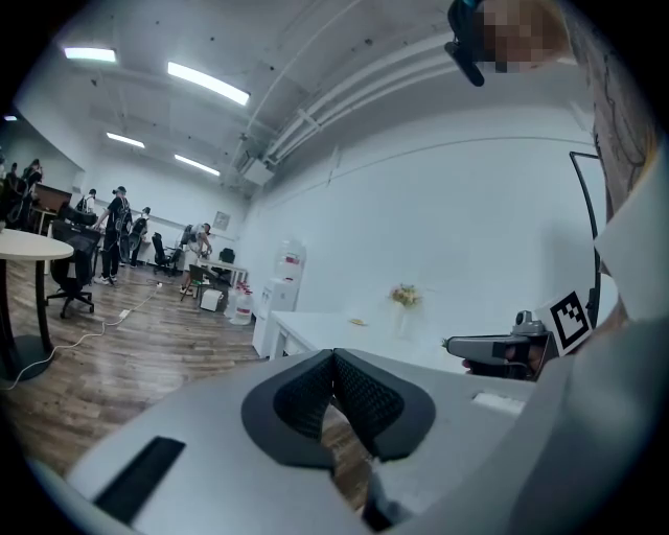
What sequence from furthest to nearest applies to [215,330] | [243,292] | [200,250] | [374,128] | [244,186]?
1. [244,186]
2. [200,250]
3. [243,292]
4. [215,330]
5. [374,128]

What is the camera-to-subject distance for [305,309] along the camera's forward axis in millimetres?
1553

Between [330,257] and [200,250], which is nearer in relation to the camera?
[330,257]

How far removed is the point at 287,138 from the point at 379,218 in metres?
2.130

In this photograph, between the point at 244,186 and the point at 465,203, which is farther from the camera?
the point at 244,186

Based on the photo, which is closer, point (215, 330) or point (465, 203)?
point (465, 203)

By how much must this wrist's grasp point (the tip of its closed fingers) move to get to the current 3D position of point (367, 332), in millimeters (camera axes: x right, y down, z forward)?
(180, 305, 737)

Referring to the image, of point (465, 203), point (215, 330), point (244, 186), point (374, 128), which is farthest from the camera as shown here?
point (244, 186)

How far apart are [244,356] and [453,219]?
212.4 cm

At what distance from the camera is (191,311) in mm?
1861

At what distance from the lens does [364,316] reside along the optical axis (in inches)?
42.90

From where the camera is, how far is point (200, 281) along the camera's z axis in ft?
7.092

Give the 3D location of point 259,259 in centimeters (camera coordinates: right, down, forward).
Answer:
(-136.8, -17.9, 275.4)

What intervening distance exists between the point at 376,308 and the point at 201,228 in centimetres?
349.4

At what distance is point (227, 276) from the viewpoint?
4315 millimetres

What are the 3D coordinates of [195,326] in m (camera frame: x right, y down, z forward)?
(-1.730, 0.718, 1.548)

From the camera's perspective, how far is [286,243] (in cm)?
163.6

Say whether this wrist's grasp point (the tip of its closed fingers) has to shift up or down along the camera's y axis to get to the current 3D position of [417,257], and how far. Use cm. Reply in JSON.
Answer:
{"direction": "up", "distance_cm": 12.7}

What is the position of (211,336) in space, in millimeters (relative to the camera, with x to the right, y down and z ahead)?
(-1428, 791, 1494)

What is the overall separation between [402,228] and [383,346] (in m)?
0.772

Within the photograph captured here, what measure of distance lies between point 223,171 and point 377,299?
4834mm

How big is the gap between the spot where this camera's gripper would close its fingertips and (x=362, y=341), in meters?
0.660

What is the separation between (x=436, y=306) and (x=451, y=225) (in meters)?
0.491

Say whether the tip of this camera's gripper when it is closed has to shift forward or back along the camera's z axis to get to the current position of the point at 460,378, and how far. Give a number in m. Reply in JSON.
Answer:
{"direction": "back", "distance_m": 0.053}

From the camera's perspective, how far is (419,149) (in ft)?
3.331

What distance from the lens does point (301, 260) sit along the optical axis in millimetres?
1733

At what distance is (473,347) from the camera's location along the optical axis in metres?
0.148
